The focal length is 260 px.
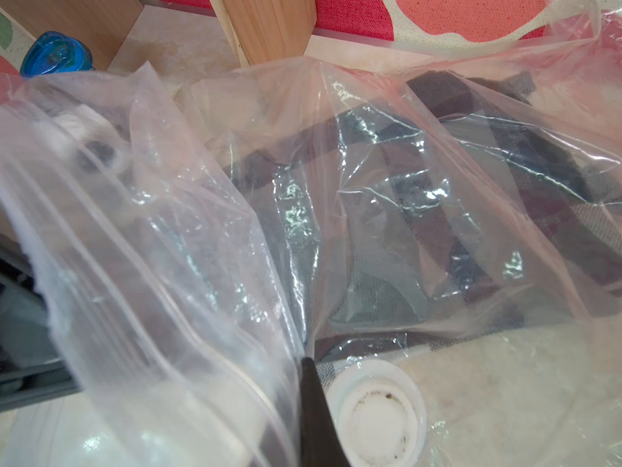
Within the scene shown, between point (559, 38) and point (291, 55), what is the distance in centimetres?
33.3

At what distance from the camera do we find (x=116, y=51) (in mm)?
481

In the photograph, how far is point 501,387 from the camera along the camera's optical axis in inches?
10.07

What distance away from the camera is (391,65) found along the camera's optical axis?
0.386 m

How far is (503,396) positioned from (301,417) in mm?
271

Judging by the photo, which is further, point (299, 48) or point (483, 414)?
point (299, 48)

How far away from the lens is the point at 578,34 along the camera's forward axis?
1.067 ft

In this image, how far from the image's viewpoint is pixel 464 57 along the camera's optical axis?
38.2 cm

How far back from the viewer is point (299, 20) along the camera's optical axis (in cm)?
36.2

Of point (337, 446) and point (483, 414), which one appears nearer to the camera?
point (337, 446)

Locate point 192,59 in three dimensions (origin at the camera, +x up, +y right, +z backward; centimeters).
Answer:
(28.9, -21.3, -44.6)

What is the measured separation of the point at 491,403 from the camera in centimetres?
25.3

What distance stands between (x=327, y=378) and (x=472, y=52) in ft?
1.456

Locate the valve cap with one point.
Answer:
(378, 412)

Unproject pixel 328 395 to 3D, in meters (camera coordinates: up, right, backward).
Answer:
(-0.137, 0.015, -0.242)

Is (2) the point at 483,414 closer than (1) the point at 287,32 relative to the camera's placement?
Yes

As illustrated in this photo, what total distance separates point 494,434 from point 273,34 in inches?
17.57

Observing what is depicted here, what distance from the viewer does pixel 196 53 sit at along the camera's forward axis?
449mm
